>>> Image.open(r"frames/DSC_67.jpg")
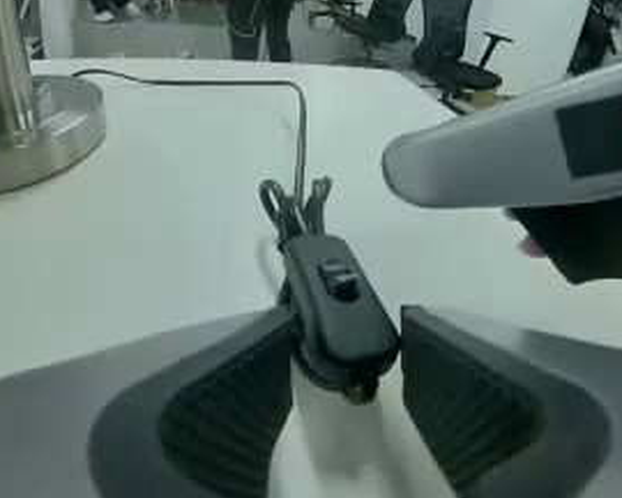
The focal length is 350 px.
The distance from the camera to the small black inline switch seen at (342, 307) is 11 centimetres.
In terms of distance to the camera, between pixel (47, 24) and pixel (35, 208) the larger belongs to pixel (47, 24).
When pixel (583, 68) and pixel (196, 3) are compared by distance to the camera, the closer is pixel (583, 68).
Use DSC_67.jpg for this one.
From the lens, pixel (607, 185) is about 7 centimetres away.
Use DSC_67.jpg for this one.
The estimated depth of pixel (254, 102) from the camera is 32 centimetres.
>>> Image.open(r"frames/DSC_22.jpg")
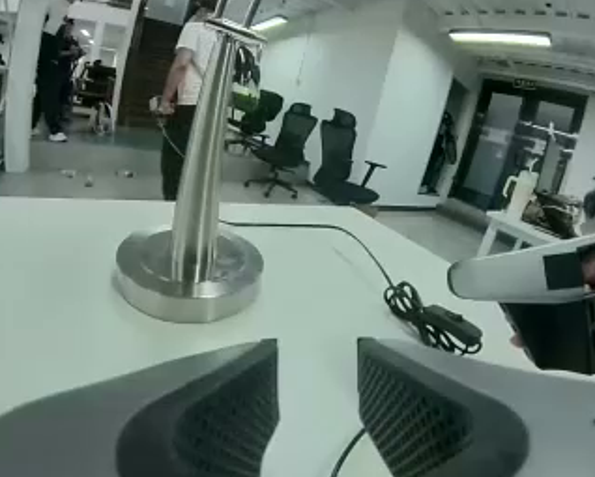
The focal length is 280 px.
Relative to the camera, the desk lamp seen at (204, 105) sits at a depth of 22 centimetres.
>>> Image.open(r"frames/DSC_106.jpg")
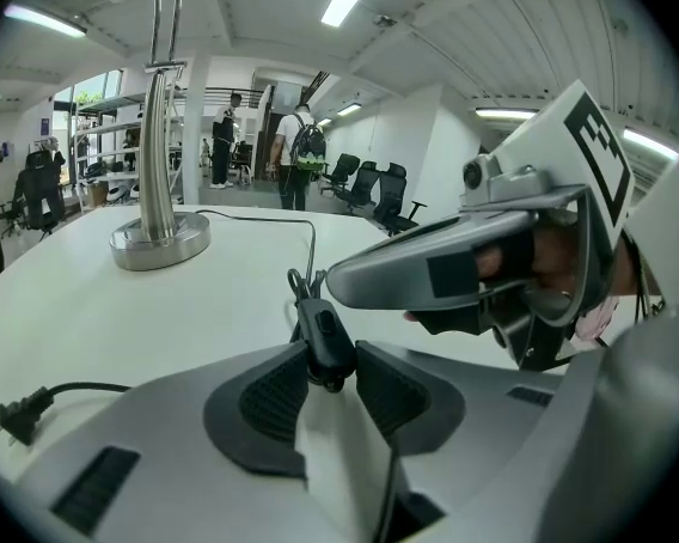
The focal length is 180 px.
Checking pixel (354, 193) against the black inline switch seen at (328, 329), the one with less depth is the black inline switch seen at (328, 329).
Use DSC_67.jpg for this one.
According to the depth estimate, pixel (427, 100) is 40 centimetres from the camera.
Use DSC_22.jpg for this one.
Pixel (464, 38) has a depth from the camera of 237 centimetres.
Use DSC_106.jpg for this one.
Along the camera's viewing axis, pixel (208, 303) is 15 centimetres out.
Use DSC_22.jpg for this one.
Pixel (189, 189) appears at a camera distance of 24 centimetres.
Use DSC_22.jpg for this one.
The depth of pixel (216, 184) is 25 centimetres.
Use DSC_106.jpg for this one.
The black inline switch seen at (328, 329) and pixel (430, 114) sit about 360 centimetres from each other.
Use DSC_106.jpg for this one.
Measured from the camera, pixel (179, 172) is 213 centimetres away.
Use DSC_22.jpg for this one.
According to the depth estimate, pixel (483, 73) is 359 centimetres from the camera.
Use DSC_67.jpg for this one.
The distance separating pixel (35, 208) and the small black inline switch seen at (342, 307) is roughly 19 centimetres.
